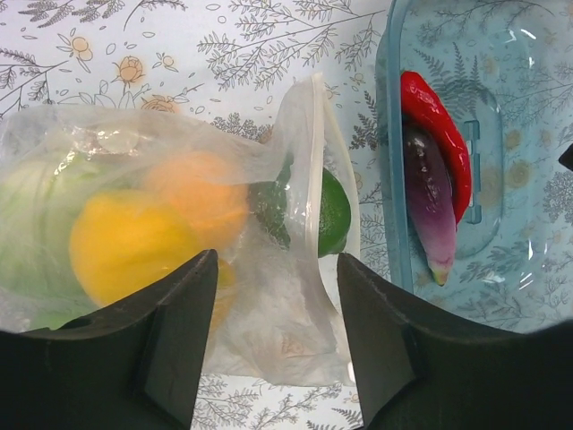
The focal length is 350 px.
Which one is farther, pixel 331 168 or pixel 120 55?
pixel 331 168

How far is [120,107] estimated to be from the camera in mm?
275

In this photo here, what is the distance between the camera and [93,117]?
26.8cm

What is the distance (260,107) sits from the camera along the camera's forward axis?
30.0 cm

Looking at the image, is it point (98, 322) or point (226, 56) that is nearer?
point (98, 322)

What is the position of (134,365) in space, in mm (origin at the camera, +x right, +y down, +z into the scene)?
(-28, 28, 67)

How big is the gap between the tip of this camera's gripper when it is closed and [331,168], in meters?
0.192

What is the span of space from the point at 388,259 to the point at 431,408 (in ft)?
0.989

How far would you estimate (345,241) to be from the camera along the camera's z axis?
0.272 m

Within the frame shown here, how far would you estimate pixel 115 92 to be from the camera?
27.2cm

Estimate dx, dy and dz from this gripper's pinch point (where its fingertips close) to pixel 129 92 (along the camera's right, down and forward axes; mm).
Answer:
(-117, -117, 125)

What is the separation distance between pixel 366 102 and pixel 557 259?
304mm

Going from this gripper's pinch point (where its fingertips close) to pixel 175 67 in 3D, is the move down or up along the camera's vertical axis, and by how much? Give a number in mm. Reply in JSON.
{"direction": "up", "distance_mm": 139}

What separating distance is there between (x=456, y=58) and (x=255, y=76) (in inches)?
7.81

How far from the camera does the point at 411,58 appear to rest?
1.067 ft

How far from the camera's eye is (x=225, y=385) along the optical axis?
33.4 cm

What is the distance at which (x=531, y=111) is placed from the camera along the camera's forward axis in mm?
366

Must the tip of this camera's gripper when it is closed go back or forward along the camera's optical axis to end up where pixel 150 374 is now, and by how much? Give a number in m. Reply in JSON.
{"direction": "back", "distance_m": 0.075}

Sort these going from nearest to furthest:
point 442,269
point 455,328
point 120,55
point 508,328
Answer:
1. point 455,328
2. point 120,55
3. point 442,269
4. point 508,328

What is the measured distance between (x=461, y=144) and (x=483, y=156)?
6.8 cm

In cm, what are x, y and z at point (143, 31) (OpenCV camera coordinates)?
(-10.6, -14.5, 27.0)

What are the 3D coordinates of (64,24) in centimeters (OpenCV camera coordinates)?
(-16.0, -14.4, 25.7)

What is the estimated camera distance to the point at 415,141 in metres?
0.299

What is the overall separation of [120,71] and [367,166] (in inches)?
8.89

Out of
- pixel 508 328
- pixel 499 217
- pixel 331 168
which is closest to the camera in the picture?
pixel 331 168

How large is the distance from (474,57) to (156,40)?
0.974ft

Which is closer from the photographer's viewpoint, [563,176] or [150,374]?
[150,374]
